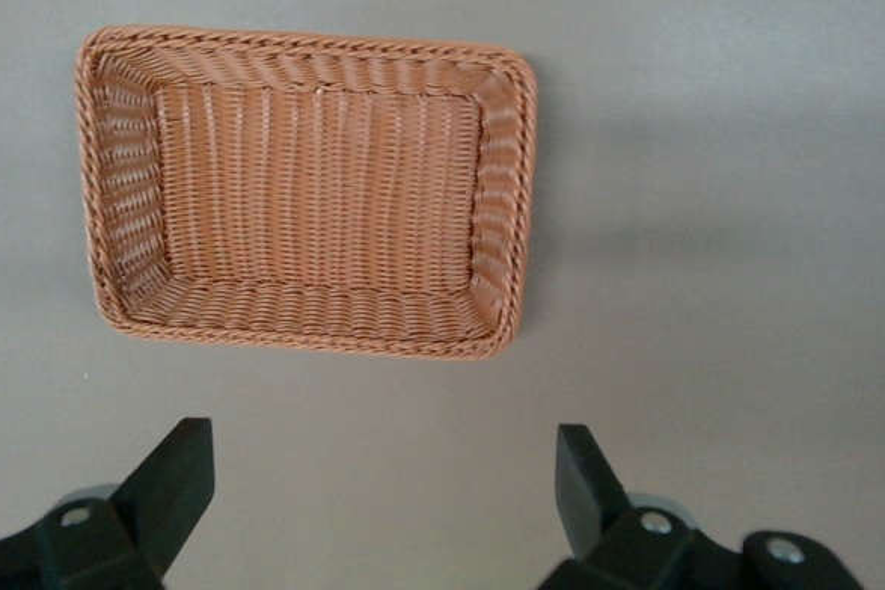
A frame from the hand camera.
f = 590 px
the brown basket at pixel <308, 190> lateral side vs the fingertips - Left.
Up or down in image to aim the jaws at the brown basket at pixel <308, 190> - Up.
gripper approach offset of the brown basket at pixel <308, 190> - 35.0 cm.
